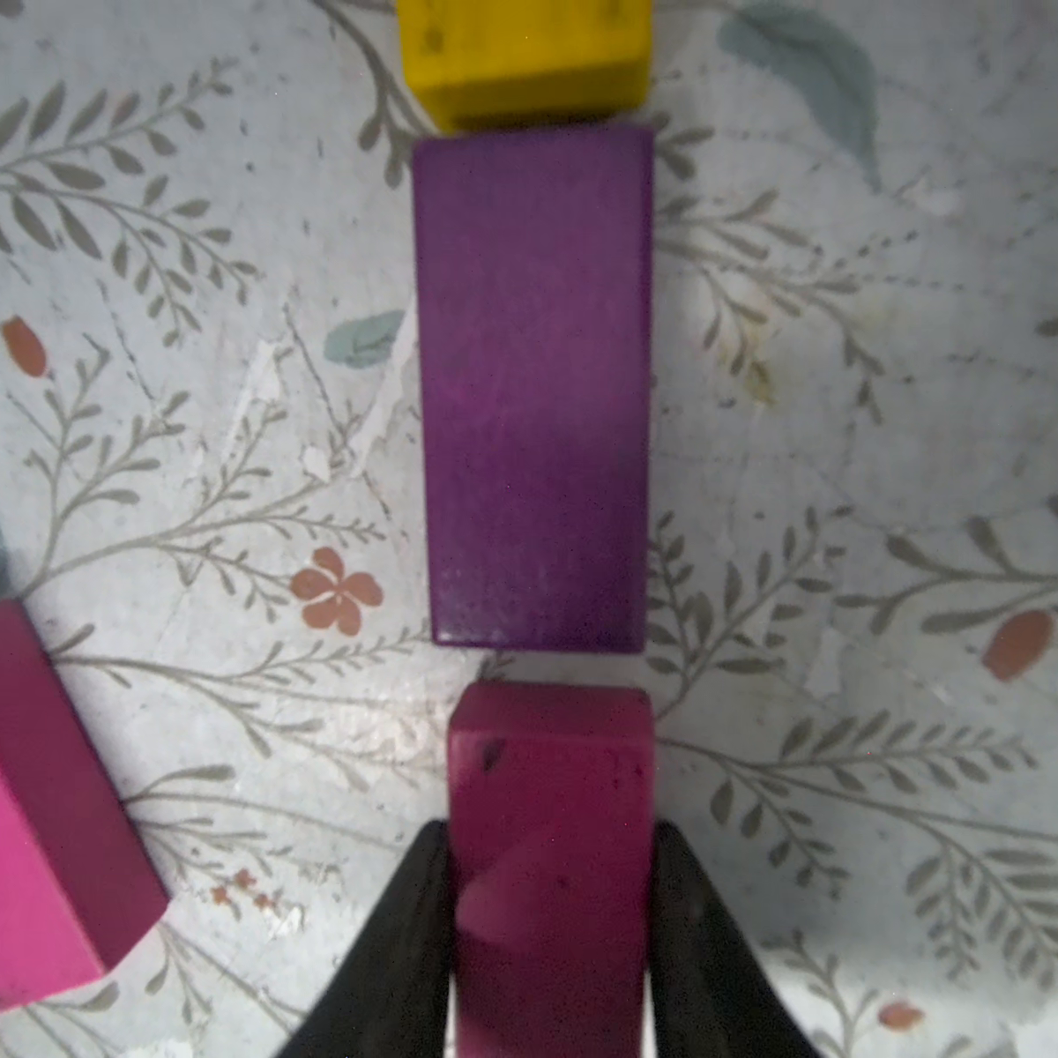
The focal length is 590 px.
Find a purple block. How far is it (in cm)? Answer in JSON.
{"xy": [532, 386], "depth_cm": 7.2}
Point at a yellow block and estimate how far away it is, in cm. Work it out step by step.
Location: (528, 55)
Edges: (402, 67), (650, 67)
Apparent span = 650 − 402 = 248 px
Actual span ≈ 2.8 cm
Depth = focal length × actual span ÷ apparent span = 590 × 2.8 ÷ 248 = 6.7 cm
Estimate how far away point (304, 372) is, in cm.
9.1
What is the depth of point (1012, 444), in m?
0.080
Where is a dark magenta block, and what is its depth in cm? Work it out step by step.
Location: (551, 779)
Edges: (453, 869), (651, 869)
Apparent span = 651 − 453 = 198 px
Actual span ≈ 2.7 cm
Depth = focal length × actual span ÷ apparent span = 590 × 2.7 ÷ 198 = 8.0 cm
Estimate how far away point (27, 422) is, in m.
0.098
